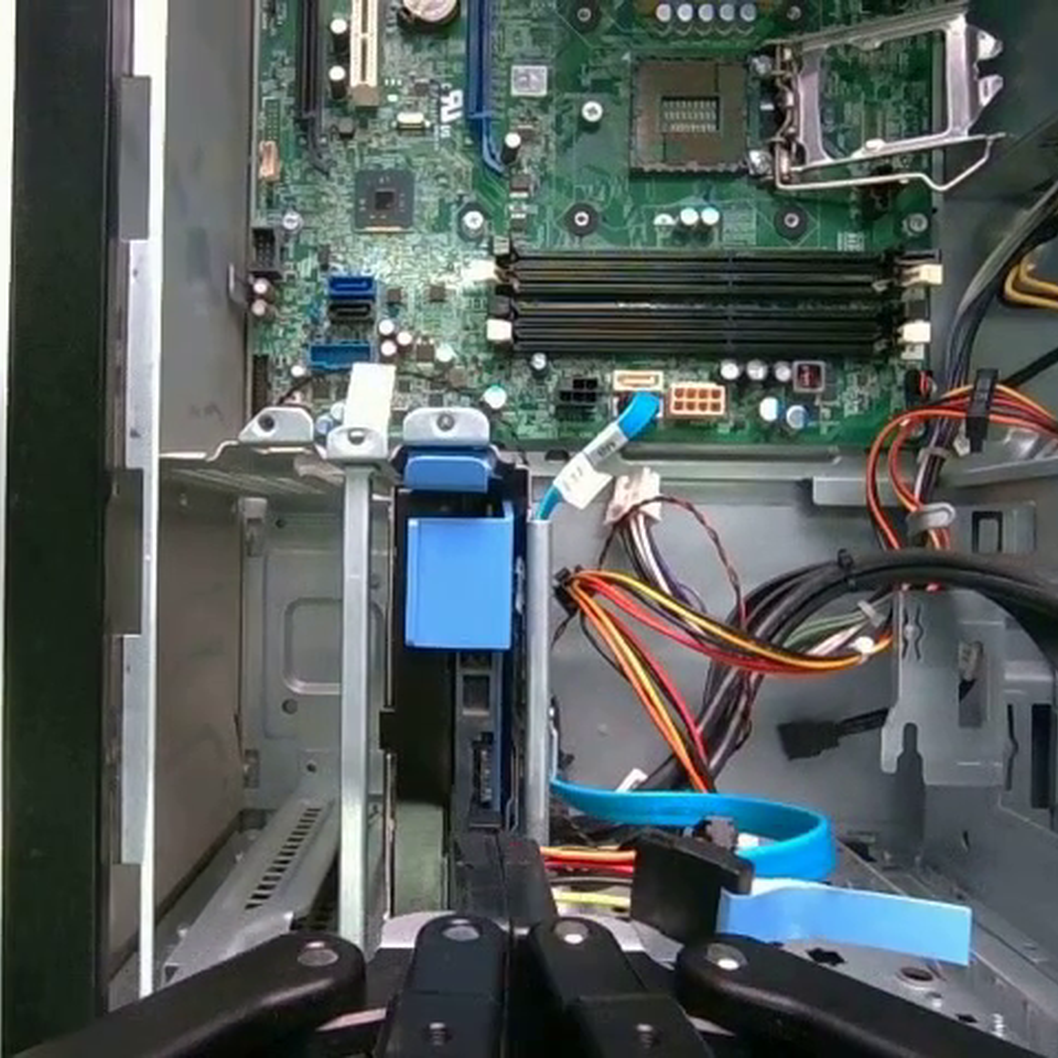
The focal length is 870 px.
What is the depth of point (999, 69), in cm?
28.1
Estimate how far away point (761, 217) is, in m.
0.311
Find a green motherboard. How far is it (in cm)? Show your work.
Location: (435, 181)
Opposite edges: (254, 223), (931, 223)
Span in pixels = 931 - 254 = 677 px
Physical span ≈ 24.2 cm
Distance = focal length · physical span / span in pixels = 870 · 24.2 / 677 = 31.1 cm
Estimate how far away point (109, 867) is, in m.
0.165
